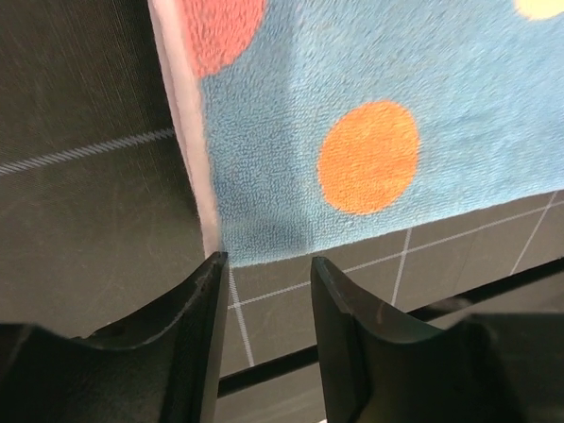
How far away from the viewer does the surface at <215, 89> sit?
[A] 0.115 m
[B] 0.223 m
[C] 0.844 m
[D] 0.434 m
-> [A]
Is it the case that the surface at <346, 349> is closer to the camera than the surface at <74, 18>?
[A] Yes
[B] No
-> [A]
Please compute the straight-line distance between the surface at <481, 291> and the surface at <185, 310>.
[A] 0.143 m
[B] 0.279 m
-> [B]
